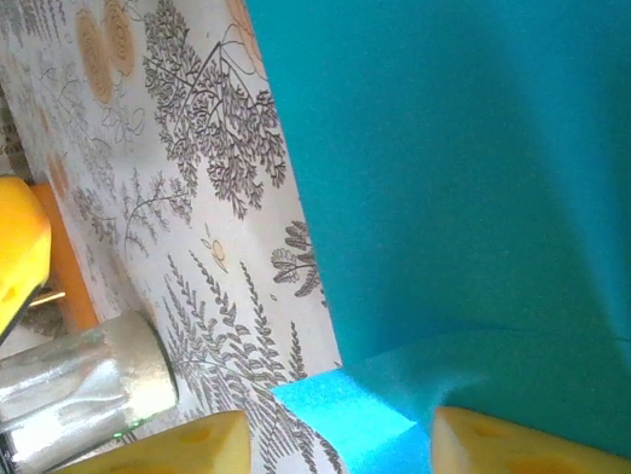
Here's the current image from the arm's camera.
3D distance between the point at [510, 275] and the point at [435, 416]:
34 mm.
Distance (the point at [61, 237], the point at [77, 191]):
142 mm.
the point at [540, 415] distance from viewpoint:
73 mm.
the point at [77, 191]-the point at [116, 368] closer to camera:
The point at [116, 368].
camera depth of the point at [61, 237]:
453 mm.
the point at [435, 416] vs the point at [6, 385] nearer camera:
The point at [435, 416].
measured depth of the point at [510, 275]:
71 mm.
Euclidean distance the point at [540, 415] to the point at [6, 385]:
260 mm.
